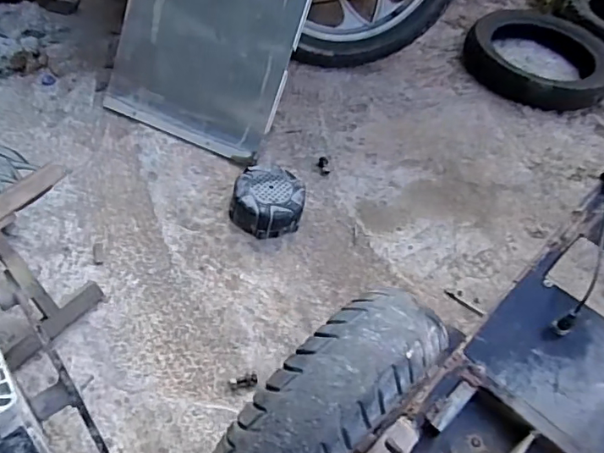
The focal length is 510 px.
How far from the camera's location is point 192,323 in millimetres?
800

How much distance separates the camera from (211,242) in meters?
0.897

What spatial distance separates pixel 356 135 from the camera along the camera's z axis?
1.109 m

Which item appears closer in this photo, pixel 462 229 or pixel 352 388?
pixel 352 388

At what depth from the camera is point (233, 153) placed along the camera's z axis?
105.3cm

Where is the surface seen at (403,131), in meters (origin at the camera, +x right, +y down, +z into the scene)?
(0.217, -0.208, 1.151)

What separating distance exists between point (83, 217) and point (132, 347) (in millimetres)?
284

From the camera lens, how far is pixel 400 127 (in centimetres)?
115.7

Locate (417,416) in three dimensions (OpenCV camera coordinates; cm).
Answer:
(13.9, 23.3, 64.4)

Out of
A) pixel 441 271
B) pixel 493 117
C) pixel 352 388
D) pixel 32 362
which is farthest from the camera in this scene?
pixel 493 117

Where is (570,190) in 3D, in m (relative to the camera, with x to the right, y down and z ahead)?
(0.541, -0.072, 1.105)

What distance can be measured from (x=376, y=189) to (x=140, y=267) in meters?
0.488

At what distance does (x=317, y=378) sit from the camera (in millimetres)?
398

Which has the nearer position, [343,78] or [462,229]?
[462,229]

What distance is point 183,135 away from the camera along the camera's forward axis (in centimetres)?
107.5

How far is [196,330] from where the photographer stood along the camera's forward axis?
2.605ft

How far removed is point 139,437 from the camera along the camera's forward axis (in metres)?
0.677

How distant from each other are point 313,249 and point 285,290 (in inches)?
4.36

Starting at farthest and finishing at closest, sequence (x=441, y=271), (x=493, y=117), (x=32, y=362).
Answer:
(x=493, y=117) > (x=441, y=271) > (x=32, y=362)

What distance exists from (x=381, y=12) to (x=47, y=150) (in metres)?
0.784

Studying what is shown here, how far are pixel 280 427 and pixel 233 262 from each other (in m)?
0.511

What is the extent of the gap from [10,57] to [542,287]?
117.4 cm
